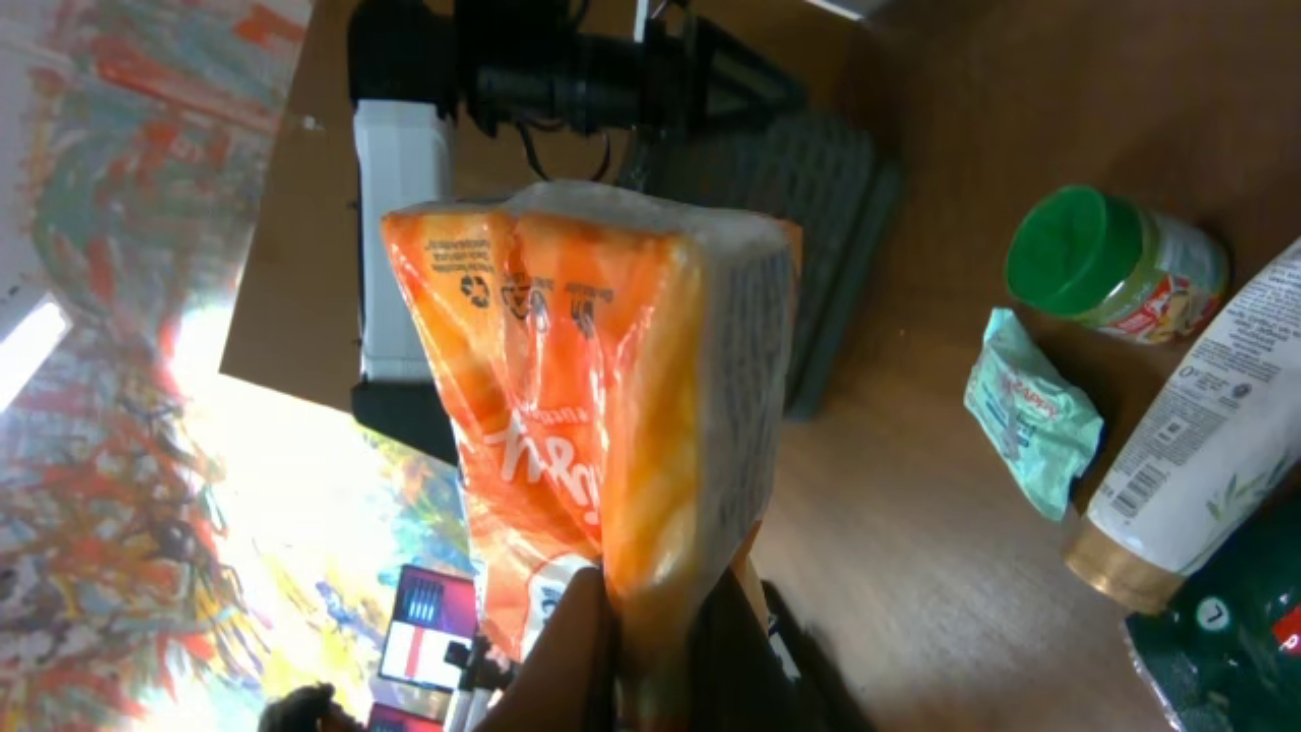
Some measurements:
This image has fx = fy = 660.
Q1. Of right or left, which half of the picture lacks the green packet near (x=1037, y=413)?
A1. Left

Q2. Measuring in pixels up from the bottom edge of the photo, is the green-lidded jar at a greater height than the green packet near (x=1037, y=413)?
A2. Yes

